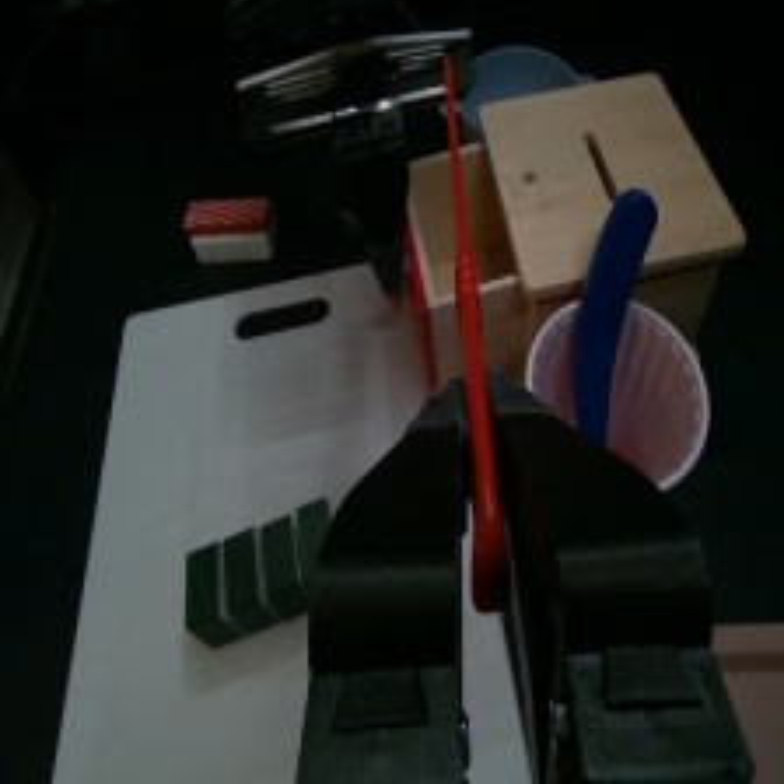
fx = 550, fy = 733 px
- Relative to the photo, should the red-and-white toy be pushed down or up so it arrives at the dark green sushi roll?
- Down
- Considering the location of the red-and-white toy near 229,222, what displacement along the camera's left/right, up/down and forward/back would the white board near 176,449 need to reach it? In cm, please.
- 1.0cm to the right, 14.3cm up, 7.6cm forward
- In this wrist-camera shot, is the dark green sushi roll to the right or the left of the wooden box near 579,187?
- Left
